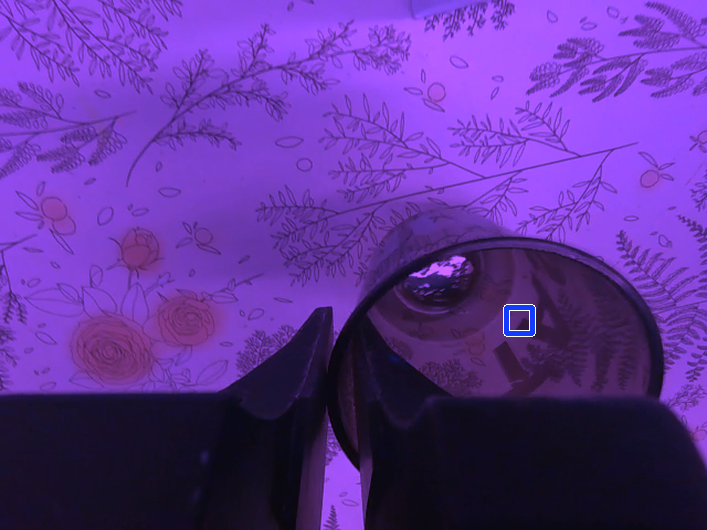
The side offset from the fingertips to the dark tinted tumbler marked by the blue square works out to 8 centimeters right.
